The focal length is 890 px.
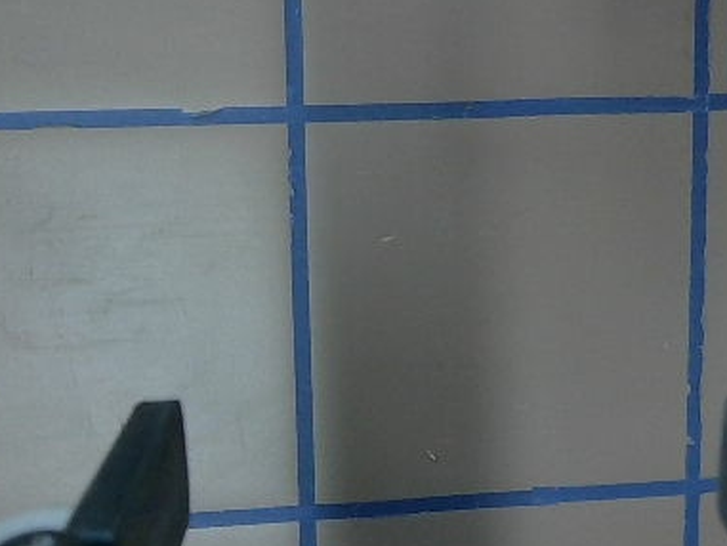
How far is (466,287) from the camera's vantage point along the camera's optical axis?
53.2cm

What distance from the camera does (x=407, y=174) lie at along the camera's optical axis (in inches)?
20.33

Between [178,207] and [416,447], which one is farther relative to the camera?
[416,447]

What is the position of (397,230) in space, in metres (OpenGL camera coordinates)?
(0.020, 0.025, -0.523)

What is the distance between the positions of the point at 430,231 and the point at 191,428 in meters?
0.182

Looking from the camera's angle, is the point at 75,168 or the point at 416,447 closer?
the point at 75,168

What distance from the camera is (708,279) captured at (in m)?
0.540

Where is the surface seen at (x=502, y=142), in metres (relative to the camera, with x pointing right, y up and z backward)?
(0.081, 0.076, -0.516)

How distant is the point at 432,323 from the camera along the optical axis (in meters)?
0.535

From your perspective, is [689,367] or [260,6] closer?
[260,6]

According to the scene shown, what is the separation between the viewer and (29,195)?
50.5cm

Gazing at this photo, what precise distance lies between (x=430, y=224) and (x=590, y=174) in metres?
0.100

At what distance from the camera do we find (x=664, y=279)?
53.9cm

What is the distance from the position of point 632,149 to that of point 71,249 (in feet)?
1.085

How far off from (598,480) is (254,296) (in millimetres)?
241

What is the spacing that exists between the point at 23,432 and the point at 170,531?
1.414 ft

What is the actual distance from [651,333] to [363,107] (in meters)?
0.223

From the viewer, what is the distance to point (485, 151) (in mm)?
516

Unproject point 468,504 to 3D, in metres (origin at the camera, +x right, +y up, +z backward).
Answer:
(0.065, -0.142, -0.560)

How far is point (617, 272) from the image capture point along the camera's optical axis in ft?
1.758

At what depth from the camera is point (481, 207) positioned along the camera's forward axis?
1.716 ft
